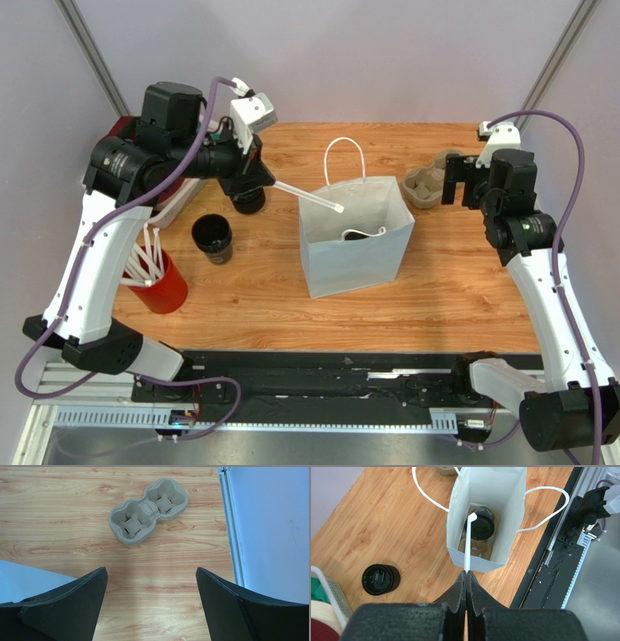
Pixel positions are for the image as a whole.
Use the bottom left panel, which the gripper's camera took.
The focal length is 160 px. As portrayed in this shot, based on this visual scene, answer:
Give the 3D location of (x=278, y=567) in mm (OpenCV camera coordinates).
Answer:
(313, 36, 381)

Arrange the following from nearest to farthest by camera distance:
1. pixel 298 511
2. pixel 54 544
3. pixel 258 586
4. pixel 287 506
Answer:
1. pixel 298 511
2. pixel 287 506
3. pixel 54 544
4. pixel 258 586

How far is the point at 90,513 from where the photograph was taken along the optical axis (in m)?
0.44

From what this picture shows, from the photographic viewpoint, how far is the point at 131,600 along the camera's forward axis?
39.8 centimetres

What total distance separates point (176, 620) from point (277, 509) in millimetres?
371

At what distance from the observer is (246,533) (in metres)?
0.49

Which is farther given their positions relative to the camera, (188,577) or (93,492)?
(93,492)

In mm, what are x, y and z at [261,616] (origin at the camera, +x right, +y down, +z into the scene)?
(43, 25, 61)

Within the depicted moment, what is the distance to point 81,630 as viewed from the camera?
0.317 ft

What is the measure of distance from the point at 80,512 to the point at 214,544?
39.6 centimetres

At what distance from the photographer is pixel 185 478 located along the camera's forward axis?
19.63 inches

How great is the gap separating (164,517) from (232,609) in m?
0.33

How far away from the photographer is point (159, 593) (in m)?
0.41

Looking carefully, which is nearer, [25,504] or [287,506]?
[287,506]

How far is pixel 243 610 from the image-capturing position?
7.3 centimetres

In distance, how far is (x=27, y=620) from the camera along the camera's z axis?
5.6cm

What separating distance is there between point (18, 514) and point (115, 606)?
372 mm

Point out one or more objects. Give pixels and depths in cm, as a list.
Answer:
- grey pulp cup tray (149, 510): 38.9 cm
